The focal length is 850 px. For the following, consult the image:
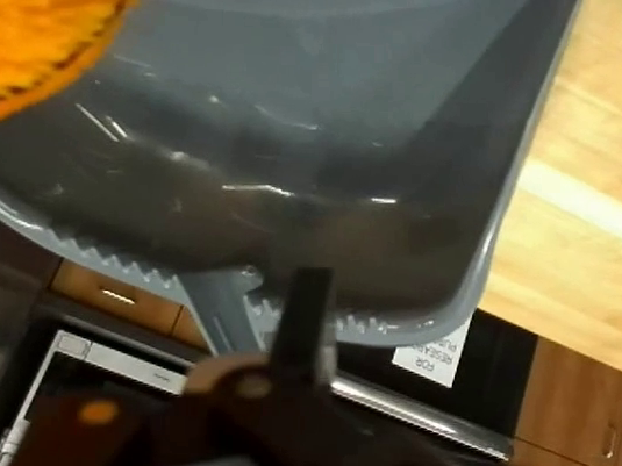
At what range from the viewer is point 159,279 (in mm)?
343

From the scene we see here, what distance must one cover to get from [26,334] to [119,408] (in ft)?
7.642

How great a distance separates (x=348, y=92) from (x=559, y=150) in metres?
0.076

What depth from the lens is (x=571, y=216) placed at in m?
0.324

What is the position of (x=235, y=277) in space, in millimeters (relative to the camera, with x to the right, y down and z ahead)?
(-30, 18, 350)

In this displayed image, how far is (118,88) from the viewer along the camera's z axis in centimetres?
35.5

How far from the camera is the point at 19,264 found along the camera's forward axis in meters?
2.304

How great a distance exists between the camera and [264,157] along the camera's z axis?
0.368 m

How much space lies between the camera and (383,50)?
26.2 cm

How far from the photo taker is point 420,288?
11.85 inches

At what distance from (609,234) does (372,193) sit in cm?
9.7

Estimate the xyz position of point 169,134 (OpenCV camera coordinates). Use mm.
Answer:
(-60, -43, 374)

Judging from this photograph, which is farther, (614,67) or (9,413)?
(9,413)

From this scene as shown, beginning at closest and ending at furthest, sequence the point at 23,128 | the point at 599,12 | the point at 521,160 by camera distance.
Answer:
1. the point at 599,12
2. the point at 521,160
3. the point at 23,128

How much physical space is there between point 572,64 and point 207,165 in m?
0.189

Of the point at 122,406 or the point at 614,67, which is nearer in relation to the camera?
the point at 122,406

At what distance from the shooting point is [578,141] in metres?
0.271
